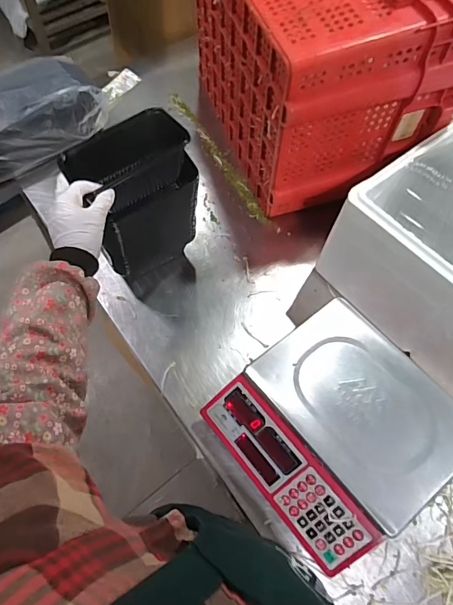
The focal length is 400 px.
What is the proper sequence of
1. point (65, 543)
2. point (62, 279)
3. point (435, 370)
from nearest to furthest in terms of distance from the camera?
point (65, 543)
point (62, 279)
point (435, 370)

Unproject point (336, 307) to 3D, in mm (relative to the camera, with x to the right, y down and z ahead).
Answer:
(181, 10, 707)

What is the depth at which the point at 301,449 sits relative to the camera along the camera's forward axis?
0.62 metres

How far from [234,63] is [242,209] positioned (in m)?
0.29

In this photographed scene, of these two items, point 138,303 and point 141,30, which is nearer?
point 138,303

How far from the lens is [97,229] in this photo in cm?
50.9

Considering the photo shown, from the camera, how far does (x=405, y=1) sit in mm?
646

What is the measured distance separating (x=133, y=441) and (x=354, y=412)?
101.2cm

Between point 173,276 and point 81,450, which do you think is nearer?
point 173,276

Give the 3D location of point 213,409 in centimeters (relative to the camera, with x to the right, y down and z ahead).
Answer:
(-2.4, 18.1, 67.1)

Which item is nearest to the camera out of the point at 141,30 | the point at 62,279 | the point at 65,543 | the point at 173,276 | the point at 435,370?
the point at 65,543

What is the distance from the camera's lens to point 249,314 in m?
0.81

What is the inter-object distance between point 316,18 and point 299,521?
760 mm

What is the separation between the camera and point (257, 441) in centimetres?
64.5

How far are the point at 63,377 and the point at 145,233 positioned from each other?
471mm

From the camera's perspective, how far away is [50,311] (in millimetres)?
436

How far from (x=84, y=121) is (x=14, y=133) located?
0.17 meters

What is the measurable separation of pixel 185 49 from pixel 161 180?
0.84m

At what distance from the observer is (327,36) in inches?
24.87

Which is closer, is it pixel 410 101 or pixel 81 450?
pixel 410 101

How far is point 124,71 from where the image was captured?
1.11 metres

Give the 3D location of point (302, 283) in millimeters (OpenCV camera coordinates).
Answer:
(152, -38, 861)

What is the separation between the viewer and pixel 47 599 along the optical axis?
0.20 m
